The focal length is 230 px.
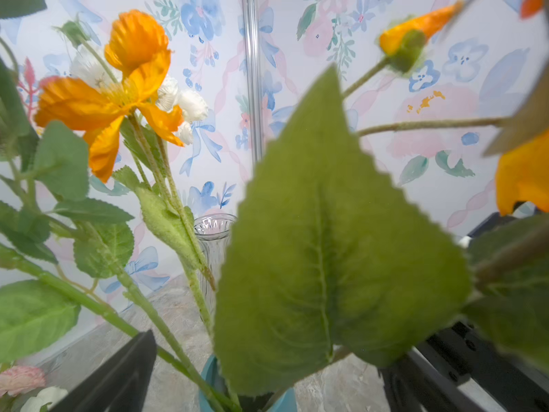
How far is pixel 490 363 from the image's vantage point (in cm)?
16.4

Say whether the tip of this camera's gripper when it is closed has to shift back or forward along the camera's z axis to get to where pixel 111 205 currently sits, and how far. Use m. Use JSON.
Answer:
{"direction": "forward", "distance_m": 0.023}

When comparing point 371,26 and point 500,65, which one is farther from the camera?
point 371,26

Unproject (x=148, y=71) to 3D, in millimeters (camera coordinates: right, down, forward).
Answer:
(-72, -71, 129)

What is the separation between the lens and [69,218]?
0.114 meters

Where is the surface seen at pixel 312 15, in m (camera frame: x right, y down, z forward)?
(0.104, -0.488, 0.650)

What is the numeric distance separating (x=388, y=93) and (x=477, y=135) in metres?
0.210

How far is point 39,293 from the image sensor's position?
113 mm

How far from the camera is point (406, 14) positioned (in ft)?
1.756

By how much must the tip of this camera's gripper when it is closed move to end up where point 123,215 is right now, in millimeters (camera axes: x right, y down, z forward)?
(-75, -48, 25)

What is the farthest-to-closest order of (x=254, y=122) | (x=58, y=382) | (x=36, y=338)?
(x=254, y=122) → (x=58, y=382) → (x=36, y=338)

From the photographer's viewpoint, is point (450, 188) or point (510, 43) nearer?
point (510, 43)

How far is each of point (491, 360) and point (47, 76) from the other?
68.1cm

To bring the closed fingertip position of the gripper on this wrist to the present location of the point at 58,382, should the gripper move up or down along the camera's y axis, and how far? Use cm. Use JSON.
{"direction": "down", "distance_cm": 23.8}

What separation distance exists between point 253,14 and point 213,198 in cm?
55.6

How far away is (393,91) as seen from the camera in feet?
1.944

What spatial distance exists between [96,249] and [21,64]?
1.540ft

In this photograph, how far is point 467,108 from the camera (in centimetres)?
52.4

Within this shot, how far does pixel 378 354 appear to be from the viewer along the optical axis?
73 mm

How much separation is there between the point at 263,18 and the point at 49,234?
0.839 metres

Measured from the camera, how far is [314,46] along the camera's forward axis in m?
0.672

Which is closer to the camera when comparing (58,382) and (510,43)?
(58,382)

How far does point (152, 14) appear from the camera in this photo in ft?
1.721

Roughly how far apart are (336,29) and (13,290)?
0.762 metres

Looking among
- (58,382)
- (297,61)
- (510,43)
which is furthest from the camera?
(297,61)

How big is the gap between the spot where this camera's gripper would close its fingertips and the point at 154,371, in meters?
0.436

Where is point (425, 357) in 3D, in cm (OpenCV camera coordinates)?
(14.3, 13.4, 22.1)
